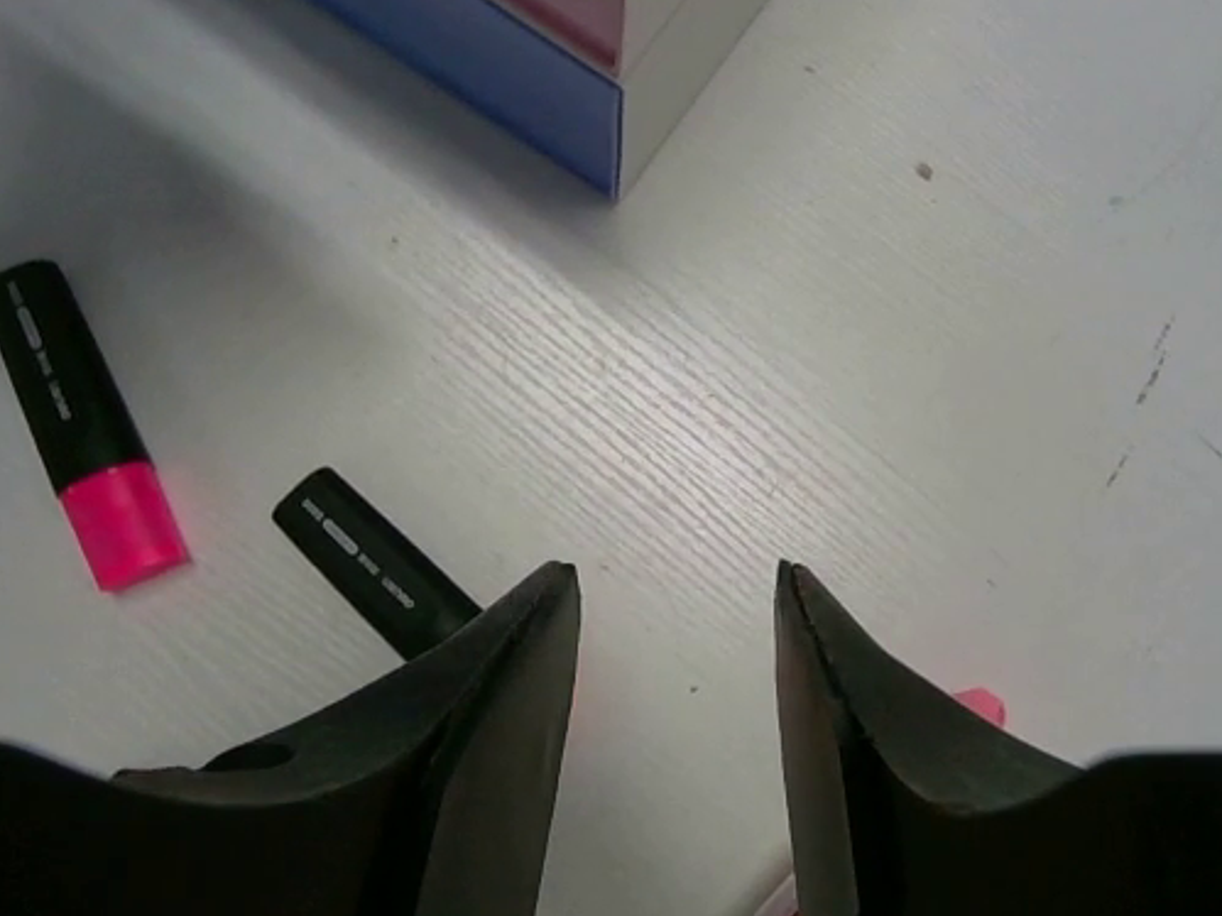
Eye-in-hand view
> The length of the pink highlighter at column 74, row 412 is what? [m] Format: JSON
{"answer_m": 0.106}
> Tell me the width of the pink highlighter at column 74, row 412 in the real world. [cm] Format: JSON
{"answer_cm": 2.7}
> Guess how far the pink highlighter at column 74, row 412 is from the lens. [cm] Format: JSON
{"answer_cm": 28.7}
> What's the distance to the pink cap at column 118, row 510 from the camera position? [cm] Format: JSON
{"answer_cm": 28.4}
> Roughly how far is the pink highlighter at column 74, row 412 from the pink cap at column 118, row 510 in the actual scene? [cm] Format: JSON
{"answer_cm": 3.3}
